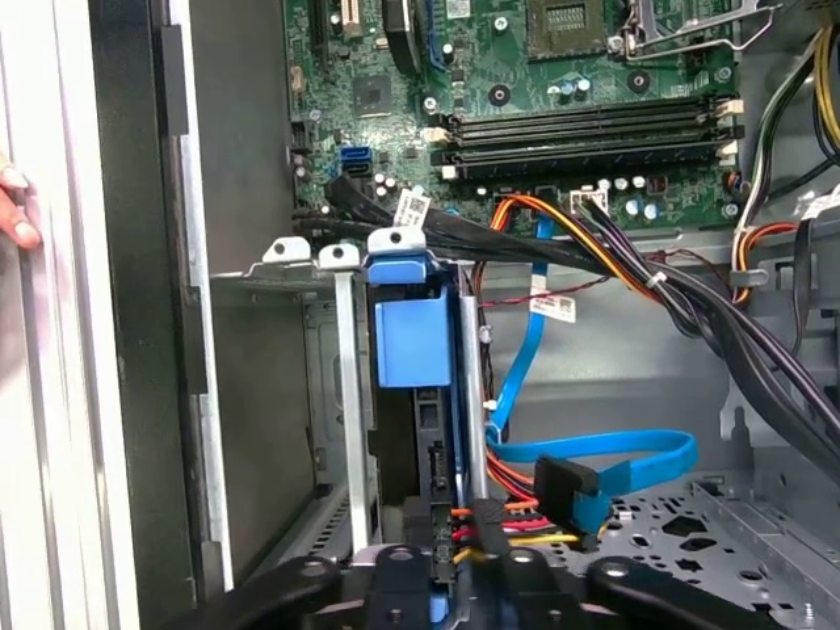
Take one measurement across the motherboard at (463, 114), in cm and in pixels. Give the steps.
True size ~ 23.8 cm
Edge pixels: (293, 114), (734, 114)
Apparent size = 734 - 293 = 441 px
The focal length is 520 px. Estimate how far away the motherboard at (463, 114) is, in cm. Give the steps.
Distance from the camera = focal length * true size / apparent size = 520 * 23.8 / 441 = 28.1 cm
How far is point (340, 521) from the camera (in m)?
0.252
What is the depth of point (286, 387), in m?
0.277
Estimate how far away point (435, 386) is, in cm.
15.9
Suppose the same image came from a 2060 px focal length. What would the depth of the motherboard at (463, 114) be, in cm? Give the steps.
Distance from the camera = focal length * true size / apparent size = 2060 * 23.8 / 441 = 111.2 cm
